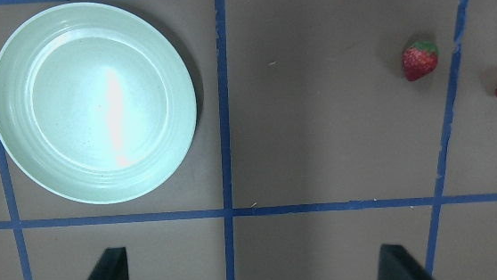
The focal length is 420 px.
<question>Is the strawberry located at (420, 56) inside 30 inches of the manipulator's finger tips?</question>
<answer>yes</answer>
